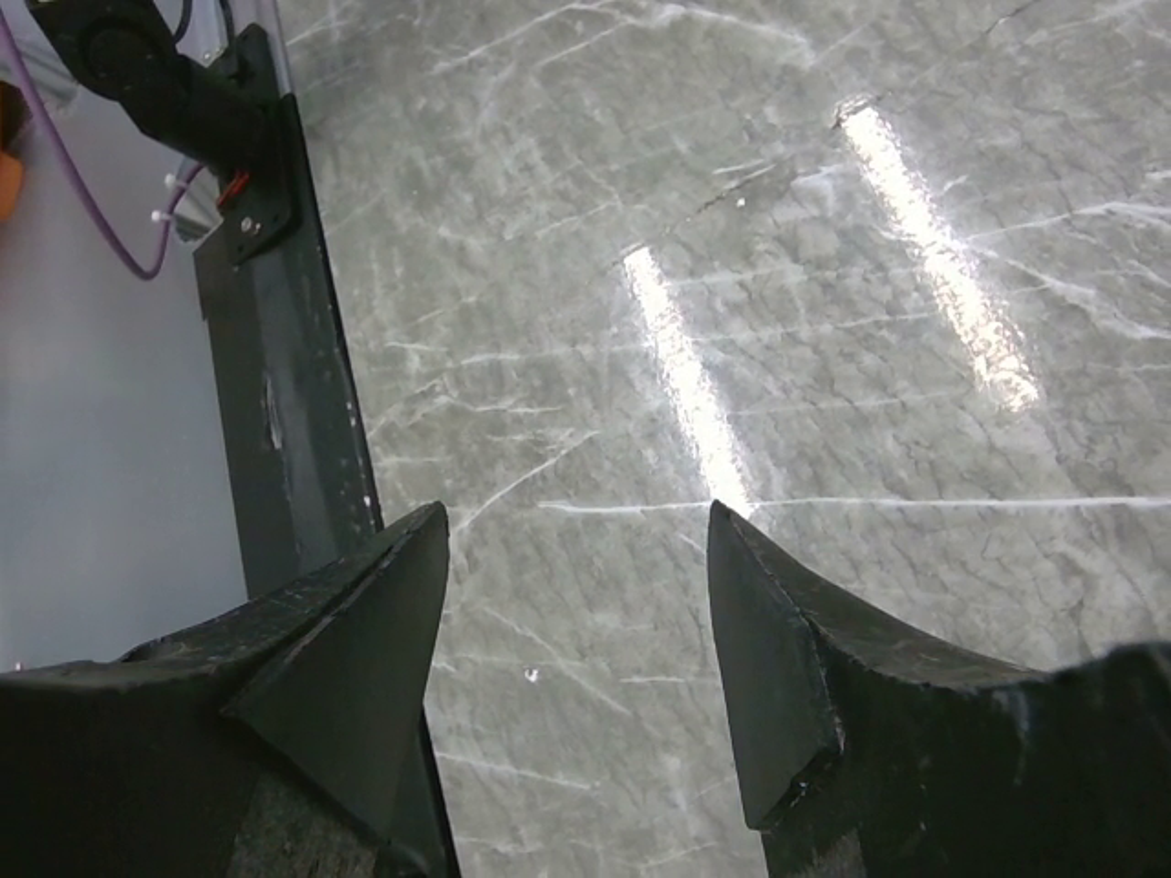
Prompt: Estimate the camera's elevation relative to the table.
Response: 11.8 inches

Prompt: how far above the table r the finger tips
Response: 6.8 inches

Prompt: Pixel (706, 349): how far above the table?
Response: 0.0 inches

